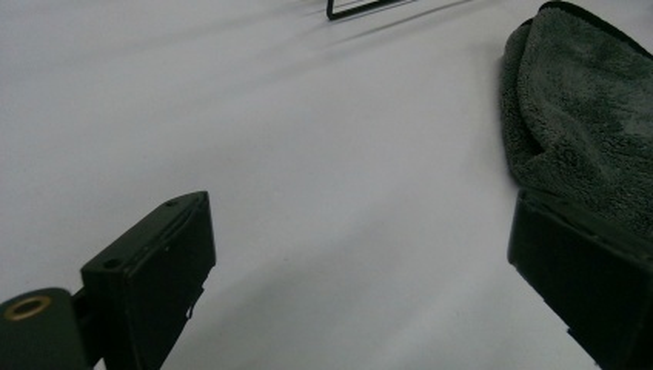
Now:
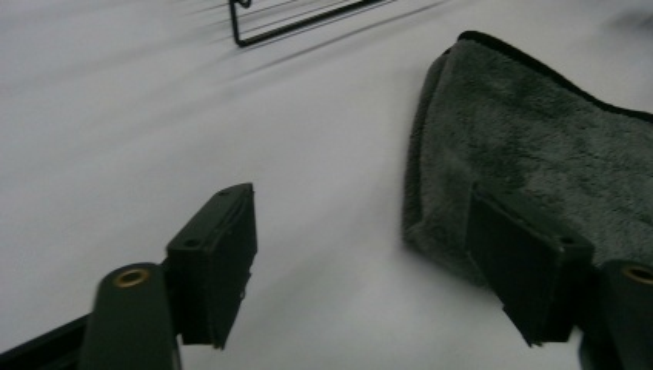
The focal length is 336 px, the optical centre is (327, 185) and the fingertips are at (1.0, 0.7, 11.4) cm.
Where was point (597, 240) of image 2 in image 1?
out of view
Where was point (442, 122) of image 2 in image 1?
[536, 79]
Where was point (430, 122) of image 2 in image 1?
[524, 79]
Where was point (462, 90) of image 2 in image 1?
[552, 51]
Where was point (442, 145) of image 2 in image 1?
[540, 96]
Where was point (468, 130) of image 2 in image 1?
[559, 86]
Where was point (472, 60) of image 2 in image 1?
[558, 25]
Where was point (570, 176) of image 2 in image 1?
out of view
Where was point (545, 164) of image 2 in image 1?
[636, 114]
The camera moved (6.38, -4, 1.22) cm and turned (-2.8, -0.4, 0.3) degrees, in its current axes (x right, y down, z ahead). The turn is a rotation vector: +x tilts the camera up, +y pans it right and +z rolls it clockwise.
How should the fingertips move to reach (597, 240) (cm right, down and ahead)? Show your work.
In image 1: out of view, so can't triangulate
Depth ~ 15.5 cm
Right of the camera ~ 12.6 cm
Down from the camera ~ 2.6 cm
From the fingertips = (right, down, depth) - fingertips = (12.6, 2.6, 15.5) - (1.0, 0.7, 11.4) = (11.6, 1.9, 4.1) cm
Between the fingers? no
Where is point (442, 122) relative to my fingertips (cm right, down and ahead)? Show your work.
In image 1: (536, 79)
Lens distortion: small
Without the rotation = (536, 79) rotated by (2.8, 0.4, -0.3) degrees = (542, 59)
Disparity in x = 542 - 442 = 100 px
Pixels from centre = 542 - 327 = 215 px
Depth = (focal length * move right - pixels from centre * move ahead) / disparity = (336 * 6.38 - 215 * 1.22) / 100 = (2143.68 - 262.3) / 100 = 1881.38 / 100 = 18.8 cm
Right of the camera = (x - centre x) * depth / focal length = (442 - 327) * 18.8 / 336 = 6.4 cm
Down from the camera = (y - centre y) * depth / focal length = (122 - 185) * 18.8 / 336 = -3.5 cm
From the fingertips = (right, down, depth) - fingertips = (6.4, -3.5, 18.8) - (1.0, 0.7, 11.4) = (5.4, -4.2, 7.4) cm
Between the fingers? no
